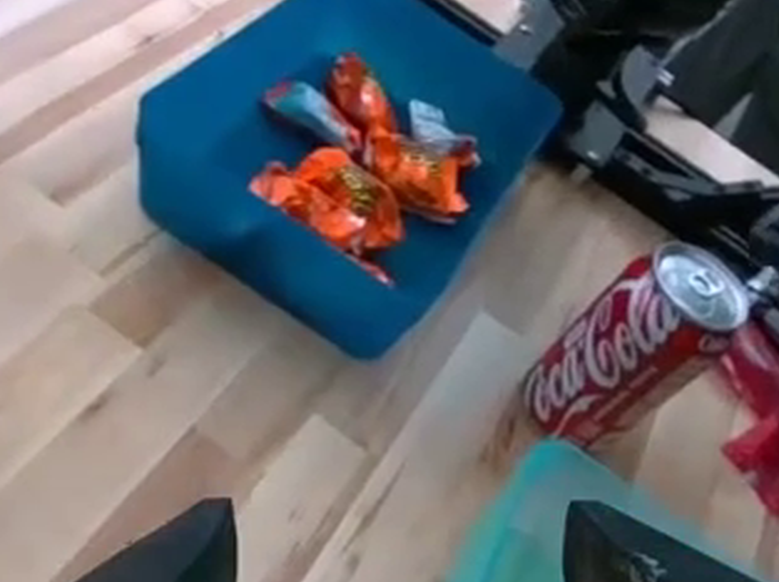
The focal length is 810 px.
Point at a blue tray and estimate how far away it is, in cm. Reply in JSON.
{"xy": [212, 138], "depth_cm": 51.0}
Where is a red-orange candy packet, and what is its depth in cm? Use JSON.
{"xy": [357, 93], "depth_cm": 55.6}
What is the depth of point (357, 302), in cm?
42.0
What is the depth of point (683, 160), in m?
0.67
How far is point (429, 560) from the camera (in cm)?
40.7
